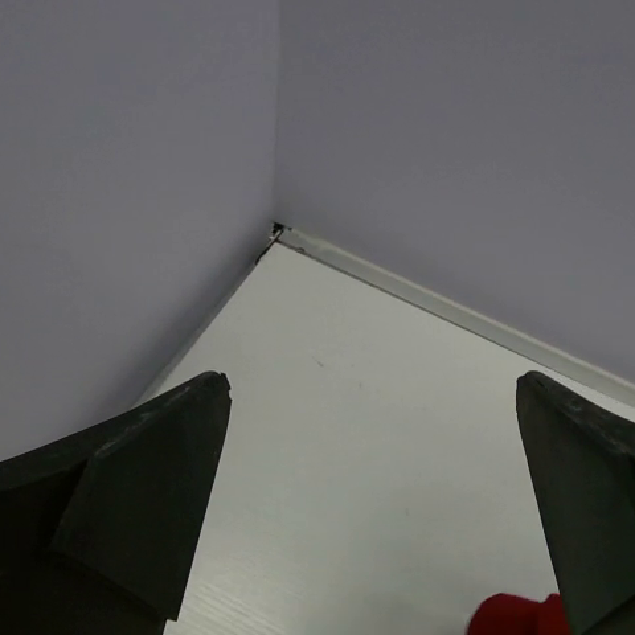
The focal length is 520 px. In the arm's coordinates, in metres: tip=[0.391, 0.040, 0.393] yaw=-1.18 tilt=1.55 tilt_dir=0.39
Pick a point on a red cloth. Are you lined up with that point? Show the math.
Red cloth: pixel (503, 614)
Spot straight below the gripper: (285, 609)
Offset right in the picture ~ 0.195 m
Offset up in the picture ~ 0.001 m
Picture right, in the arm's axes = (cos(yaw), sin(yaw)) = (cos(-1.18), sin(-1.18)) = (0.381, -0.925)
Picture up, in the arm's axes = (-sin(yaw), cos(yaw)) = (0.925, 0.381)
Move = offset right * picture right + offset up * picture up = 0.195 * (0.381, -0.925) + 0.001 * (0.925, 0.381) = (0.075, -0.180) m
Target = tip + move = (0.391, 0.040) + (0.075, -0.180) = (0.466, -0.140) m
Length of the move = sqrt(0.075**2 + (-0.180)**2) = 0.195 m
Lined up (within 0.02 m)? 0.195 >= 0.02, so no
